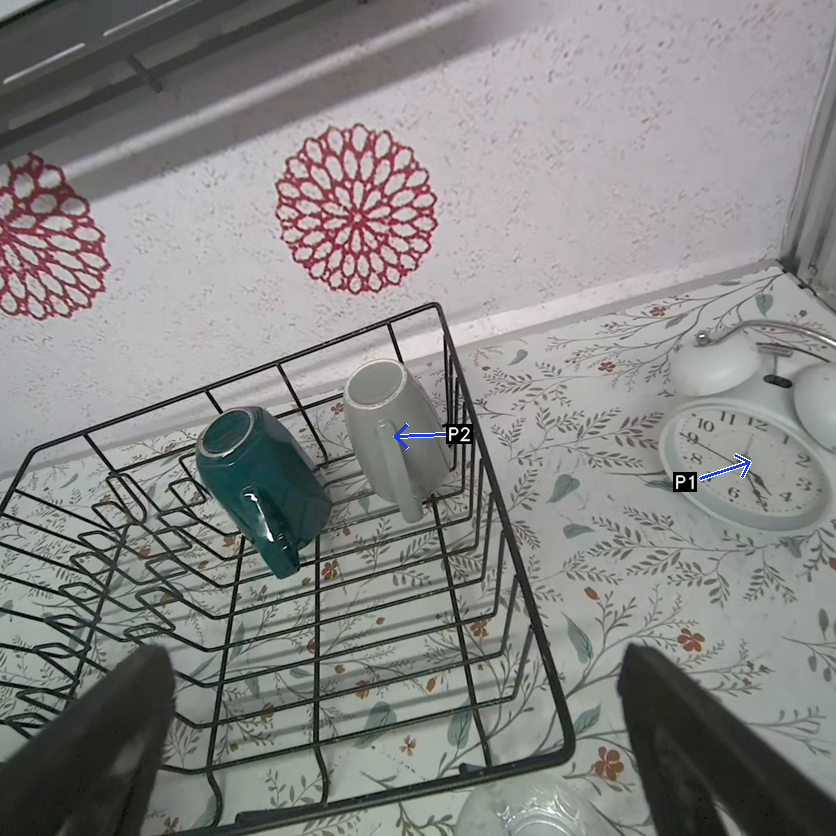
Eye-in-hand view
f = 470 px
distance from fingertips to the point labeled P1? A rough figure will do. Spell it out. thirty-one centimetres
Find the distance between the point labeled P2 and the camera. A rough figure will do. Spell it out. thirty-six centimetres
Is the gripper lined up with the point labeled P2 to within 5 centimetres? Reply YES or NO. NO
